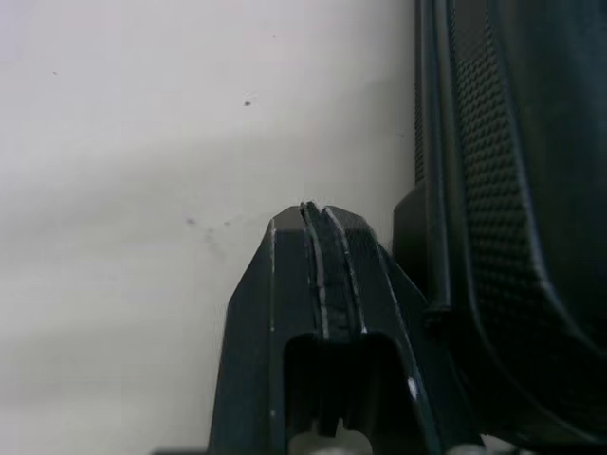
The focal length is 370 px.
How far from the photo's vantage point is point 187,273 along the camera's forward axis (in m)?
0.094

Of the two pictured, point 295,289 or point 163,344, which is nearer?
point 295,289

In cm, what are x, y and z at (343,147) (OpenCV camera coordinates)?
(1.1, -2.3, 10.8)

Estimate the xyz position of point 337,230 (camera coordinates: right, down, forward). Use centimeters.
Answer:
(0.6, 0.1, 7.2)

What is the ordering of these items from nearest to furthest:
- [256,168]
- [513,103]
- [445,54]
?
[513,103]
[445,54]
[256,168]

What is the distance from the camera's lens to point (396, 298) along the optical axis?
0.204 ft

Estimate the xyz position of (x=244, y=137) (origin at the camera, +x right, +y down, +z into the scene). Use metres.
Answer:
(-0.018, -0.027, 0.112)

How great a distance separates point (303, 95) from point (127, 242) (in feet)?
0.221

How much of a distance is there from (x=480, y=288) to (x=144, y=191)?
0.090 metres

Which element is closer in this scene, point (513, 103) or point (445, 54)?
point (513, 103)

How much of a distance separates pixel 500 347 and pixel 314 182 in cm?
6.3

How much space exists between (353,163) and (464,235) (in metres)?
0.049

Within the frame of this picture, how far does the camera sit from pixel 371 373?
0.060m

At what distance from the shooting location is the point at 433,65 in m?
0.084

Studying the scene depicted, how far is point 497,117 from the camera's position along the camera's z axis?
2.44 inches

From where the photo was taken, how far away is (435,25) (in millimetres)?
89

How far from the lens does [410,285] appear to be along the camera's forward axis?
0.065m

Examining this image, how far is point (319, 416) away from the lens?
6.4 cm

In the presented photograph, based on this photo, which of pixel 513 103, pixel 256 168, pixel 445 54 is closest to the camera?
pixel 513 103

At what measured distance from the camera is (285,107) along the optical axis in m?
0.115

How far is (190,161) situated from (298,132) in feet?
0.109

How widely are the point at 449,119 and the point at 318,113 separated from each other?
0.049 metres

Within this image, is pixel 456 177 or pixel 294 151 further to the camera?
pixel 294 151
